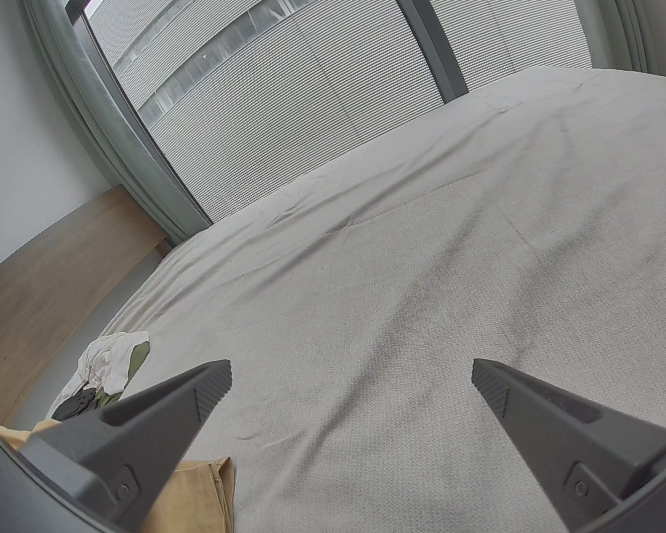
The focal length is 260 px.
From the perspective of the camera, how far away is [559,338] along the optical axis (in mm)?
131

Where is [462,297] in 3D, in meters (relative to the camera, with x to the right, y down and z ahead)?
(0.108, 0.028, 0.203)

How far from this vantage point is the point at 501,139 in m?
0.360

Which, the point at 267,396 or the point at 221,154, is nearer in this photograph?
the point at 267,396

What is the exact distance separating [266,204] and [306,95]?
504 mm

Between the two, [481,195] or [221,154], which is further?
[221,154]

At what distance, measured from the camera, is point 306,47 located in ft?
2.737

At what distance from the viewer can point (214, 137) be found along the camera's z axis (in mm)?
1077

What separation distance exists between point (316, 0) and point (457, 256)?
1.162m

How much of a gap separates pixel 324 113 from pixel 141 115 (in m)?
0.967

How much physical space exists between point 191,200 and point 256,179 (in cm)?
38.9

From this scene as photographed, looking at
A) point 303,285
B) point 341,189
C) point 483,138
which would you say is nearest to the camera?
point 303,285

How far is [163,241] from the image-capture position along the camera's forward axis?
130.5 cm

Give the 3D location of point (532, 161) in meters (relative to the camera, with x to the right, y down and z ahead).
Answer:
(0.267, -0.134, 0.270)

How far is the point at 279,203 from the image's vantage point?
32.41 inches

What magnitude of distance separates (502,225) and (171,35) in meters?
1.467

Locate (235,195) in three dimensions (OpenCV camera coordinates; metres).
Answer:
(-0.494, -0.345, 1.236)

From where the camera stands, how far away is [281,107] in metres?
0.984

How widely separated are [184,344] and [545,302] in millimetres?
495

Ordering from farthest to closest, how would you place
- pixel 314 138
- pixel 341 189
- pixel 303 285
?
pixel 314 138
pixel 341 189
pixel 303 285

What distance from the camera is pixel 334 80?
2.978ft

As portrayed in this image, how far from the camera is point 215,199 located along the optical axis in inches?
49.63

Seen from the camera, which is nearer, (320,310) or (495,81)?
(320,310)
